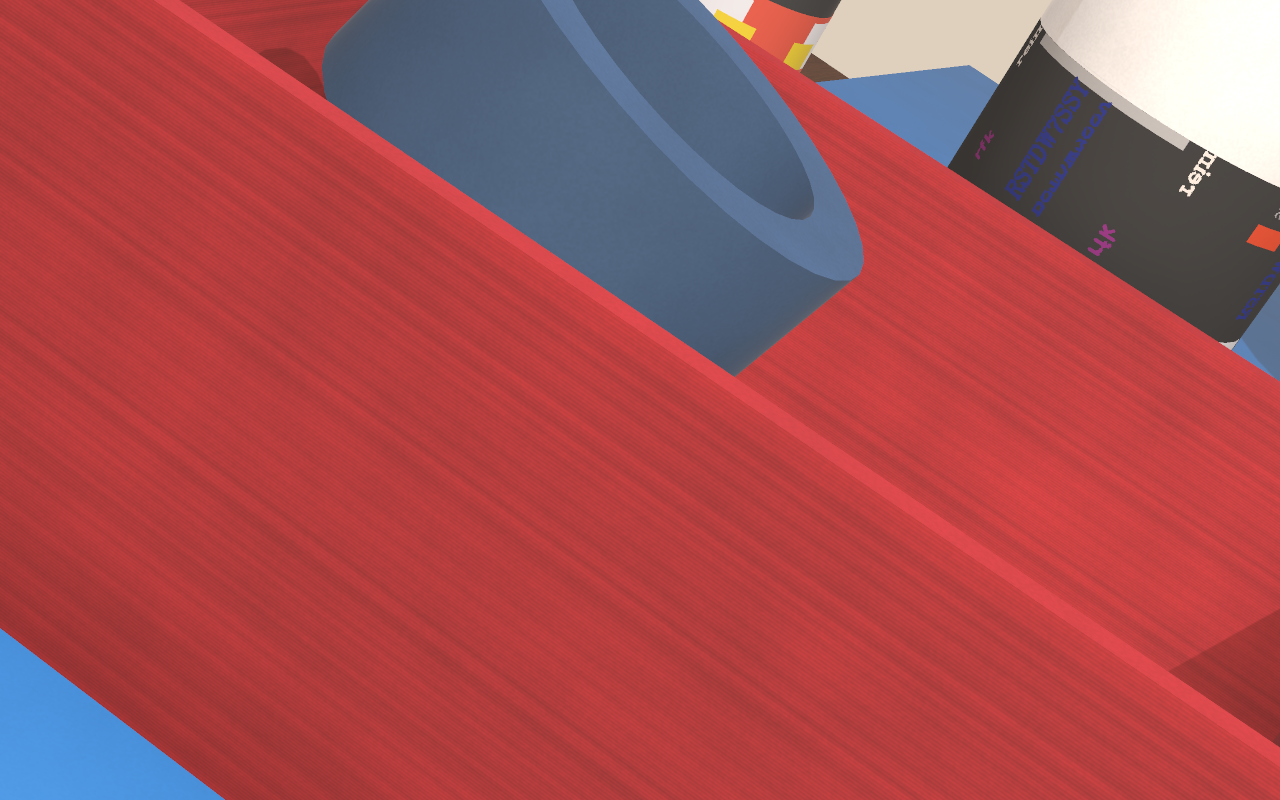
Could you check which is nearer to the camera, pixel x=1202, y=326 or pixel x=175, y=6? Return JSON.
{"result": "pixel x=175, y=6"}
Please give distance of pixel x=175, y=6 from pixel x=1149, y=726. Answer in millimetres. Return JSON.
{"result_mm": 191}
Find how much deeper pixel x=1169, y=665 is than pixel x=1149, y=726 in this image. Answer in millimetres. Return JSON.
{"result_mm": 197}
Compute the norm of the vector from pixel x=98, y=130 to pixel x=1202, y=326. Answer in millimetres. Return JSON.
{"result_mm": 283}
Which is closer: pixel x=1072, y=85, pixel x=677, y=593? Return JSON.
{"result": "pixel x=677, y=593"}
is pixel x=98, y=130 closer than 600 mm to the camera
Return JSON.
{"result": true}
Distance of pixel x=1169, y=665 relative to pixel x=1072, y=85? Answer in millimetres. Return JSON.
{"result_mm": 143}
